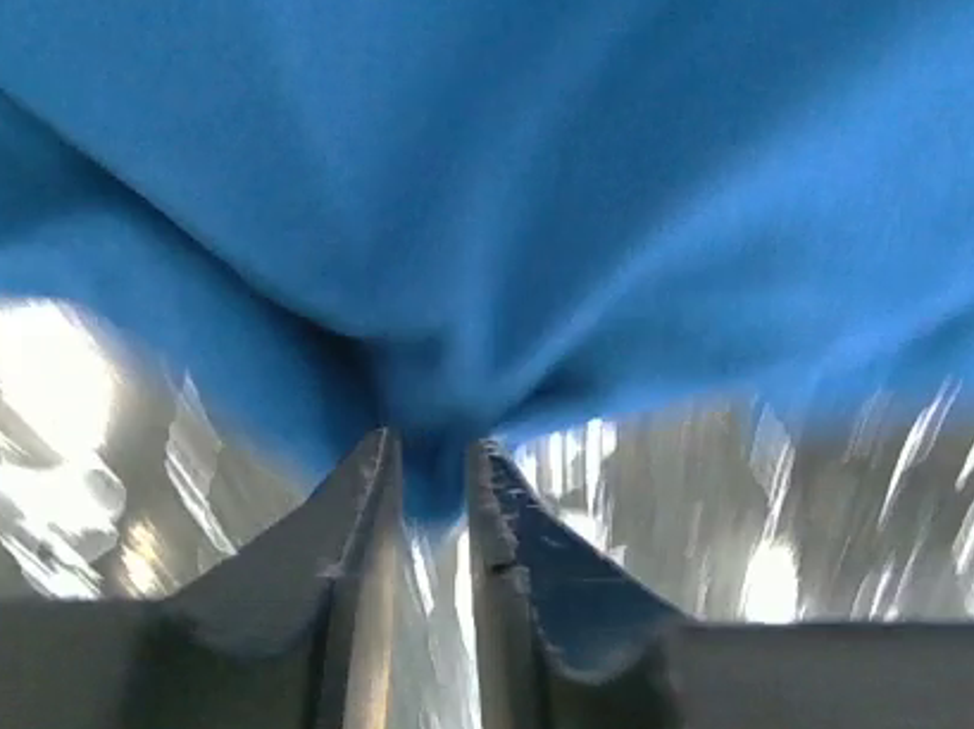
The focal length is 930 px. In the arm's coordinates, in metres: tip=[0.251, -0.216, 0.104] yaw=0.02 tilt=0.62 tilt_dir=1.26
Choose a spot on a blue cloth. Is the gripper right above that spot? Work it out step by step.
Blue cloth: pixel (453, 103)
Going straight down, the gripper lands at: (374, 360)
Error right in the picture ≈ 0.018 m
Error up in the picture ≈ 0.055 m
Picture right, in the arm's axes = (cos(yaw), sin(yaw)) = (cos(0.02), sin(0.02)) = (1.000, 0.020)
Picture up, in the arm's axes = (-sin(yaw), cos(yaw)) = (-0.020, 1.000)
Move = error right * picture right + error up * picture up = 0.018 * (1.000, 0.020) + 0.055 * (-0.020, 1.000) = (0.017, 0.055) m
Target = tip + move = (0.251, -0.216) + (0.017, 0.055) = (0.268, -0.161) m
Length of the move = sqrt(0.017^2 + 0.055^2) = 0.058 m
Lined up (within 0.02 m)? 0.058 >= 0.02, so no
